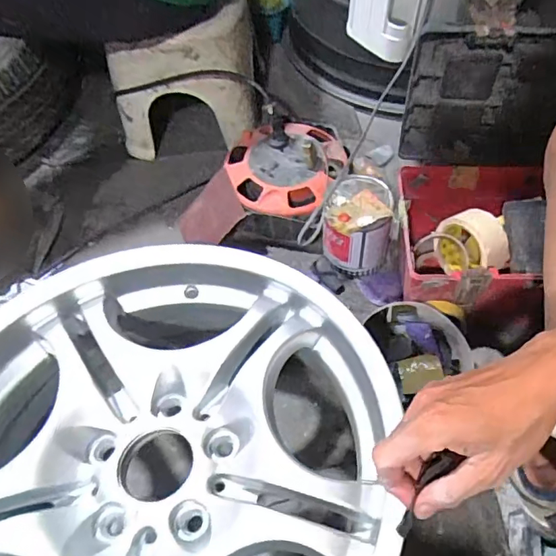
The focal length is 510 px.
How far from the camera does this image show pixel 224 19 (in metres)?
0.739

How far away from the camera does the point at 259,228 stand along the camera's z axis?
803 mm

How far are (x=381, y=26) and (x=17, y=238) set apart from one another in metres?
0.643

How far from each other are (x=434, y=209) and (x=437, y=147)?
0.095 metres

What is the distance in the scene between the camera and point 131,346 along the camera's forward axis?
543 mm

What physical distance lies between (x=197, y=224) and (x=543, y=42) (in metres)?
0.532

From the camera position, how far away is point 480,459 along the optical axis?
1.069 ft

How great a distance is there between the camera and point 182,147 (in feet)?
3.005

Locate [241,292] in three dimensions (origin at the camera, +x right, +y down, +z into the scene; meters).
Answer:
(-0.039, 0.016, 0.605)

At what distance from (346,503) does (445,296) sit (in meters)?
0.325

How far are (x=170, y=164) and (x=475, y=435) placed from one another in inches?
28.77

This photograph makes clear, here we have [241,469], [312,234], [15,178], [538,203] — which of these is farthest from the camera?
[15,178]

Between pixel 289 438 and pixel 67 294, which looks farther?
pixel 289 438

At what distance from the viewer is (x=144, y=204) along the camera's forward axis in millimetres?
872

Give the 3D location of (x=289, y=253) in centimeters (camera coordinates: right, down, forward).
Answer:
(2.3, -3.9, 81.8)

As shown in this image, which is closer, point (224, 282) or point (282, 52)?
point (224, 282)

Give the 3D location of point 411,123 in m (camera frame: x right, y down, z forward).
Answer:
(0.182, -0.209, 0.664)

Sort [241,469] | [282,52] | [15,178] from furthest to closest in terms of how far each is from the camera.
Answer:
[282,52]
[15,178]
[241,469]

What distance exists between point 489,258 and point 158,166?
576 millimetres

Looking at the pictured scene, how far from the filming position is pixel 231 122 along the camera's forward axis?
85.9cm

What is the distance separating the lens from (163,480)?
655 millimetres

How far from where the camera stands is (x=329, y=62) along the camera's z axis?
3.086 ft

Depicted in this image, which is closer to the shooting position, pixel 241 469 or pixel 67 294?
pixel 241 469
